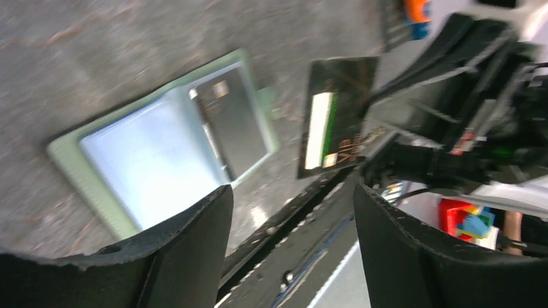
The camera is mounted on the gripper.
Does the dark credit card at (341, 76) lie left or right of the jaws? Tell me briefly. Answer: right
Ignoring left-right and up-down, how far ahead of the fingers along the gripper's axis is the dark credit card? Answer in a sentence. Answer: The dark credit card is 2.7 inches ahead.
